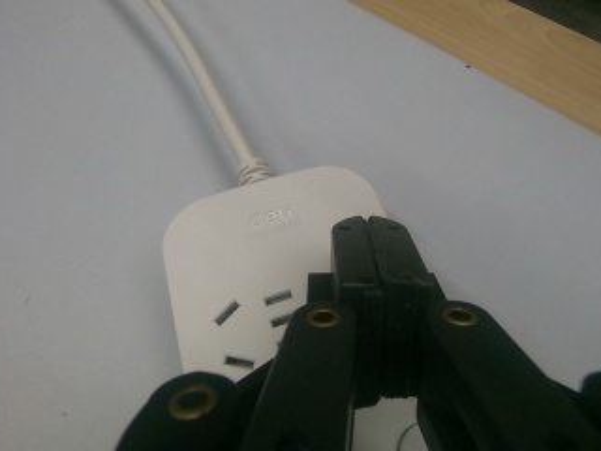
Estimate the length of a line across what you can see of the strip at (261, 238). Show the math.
Real span ≈ 6.8 cm
Edges: (178, 344), (317, 167)
Span in pixels = √((317 - 178)² + (344 - 167)²) = 225 px
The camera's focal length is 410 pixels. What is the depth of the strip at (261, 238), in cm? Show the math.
Depth = focal length × real span / span in pixels = 410 × 6.8 / 225 = 12.4 cm
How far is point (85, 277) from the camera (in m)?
0.15
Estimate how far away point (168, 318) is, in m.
0.14
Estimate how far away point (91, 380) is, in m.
0.13
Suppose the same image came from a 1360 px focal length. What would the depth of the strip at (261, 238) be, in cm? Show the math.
Depth = focal length × real span / span in pixels = 1360 × 6.8 / 225 = 41.1 cm
